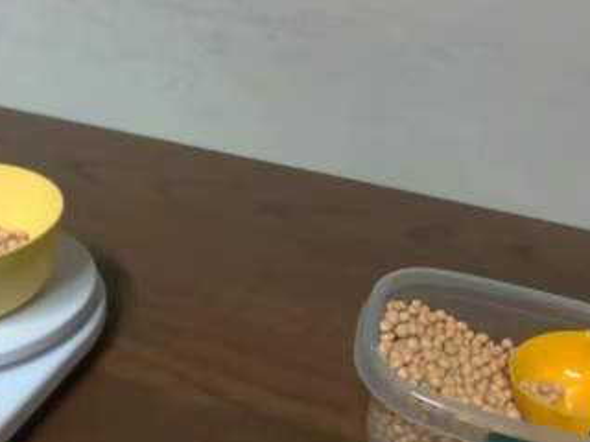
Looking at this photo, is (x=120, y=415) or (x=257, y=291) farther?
(x=257, y=291)

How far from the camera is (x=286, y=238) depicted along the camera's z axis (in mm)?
491

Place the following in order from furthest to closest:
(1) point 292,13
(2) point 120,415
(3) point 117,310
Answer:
1. (1) point 292,13
2. (3) point 117,310
3. (2) point 120,415

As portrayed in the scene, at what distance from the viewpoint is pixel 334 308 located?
16.25 inches

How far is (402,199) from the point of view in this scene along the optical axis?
587mm

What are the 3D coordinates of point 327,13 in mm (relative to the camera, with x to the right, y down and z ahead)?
(29, -191, 563)

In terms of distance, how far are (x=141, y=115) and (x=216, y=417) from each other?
1.364 feet

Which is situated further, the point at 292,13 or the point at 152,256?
the point at 292,13

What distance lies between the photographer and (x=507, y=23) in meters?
0.538

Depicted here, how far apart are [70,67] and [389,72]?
33.3 centimetres

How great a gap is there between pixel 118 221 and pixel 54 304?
0.169 m

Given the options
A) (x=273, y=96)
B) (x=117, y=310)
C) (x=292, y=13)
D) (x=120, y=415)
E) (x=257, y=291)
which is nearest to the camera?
(x=120, y=415)

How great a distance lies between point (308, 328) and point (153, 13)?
37.2 centimetres

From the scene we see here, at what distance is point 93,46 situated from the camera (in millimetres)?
621

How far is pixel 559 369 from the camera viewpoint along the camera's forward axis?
31.7 centimetres

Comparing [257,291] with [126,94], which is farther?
[126,94]

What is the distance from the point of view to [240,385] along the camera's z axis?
335 mm

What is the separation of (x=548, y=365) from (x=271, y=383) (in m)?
0.151

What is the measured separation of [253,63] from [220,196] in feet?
0.473

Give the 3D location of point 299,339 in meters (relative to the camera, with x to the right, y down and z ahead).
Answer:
(0.003, 0.076, 0.379)

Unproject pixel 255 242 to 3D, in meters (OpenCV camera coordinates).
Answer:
(-0.032, 0.017, 0.479)

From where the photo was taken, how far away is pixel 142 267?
426mm

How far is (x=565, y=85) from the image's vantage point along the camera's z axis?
1.809 feet
